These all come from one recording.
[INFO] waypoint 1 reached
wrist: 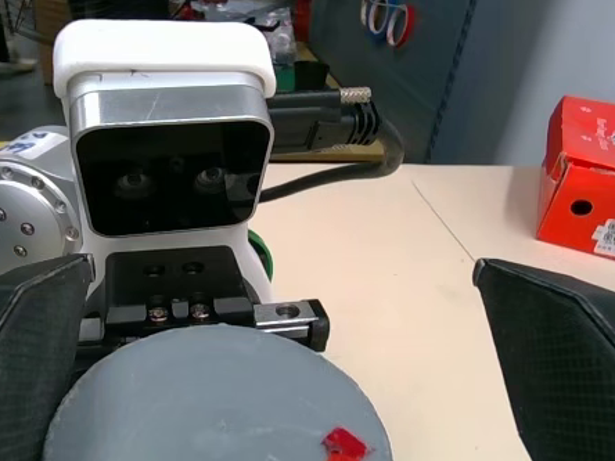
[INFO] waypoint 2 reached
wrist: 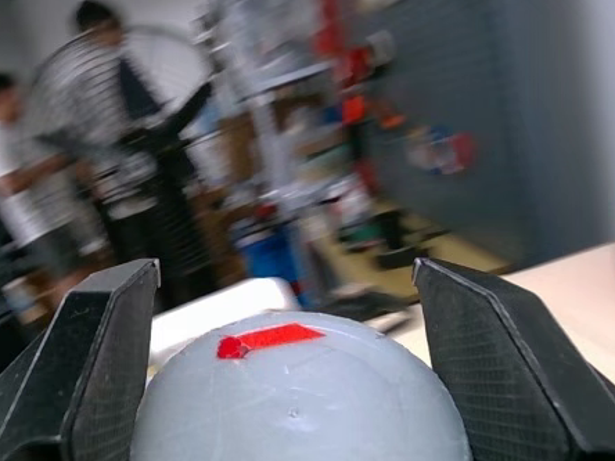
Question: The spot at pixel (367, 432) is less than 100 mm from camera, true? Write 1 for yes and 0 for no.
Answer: 1

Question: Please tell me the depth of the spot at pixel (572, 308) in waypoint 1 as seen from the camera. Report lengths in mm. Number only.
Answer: 76

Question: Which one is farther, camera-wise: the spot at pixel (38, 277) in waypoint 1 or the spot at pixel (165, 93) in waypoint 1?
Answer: spot at pixel (165, 93) in waypoint 1

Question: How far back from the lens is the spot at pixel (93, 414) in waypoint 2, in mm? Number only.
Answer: 58

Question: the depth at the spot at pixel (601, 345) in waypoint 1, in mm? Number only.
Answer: 70

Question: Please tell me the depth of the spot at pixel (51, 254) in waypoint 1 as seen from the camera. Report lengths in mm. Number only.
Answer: 222

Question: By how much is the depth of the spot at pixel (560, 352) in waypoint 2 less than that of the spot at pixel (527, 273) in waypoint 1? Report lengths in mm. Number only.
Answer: 20

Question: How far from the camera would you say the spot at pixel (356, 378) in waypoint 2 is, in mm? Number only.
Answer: 77

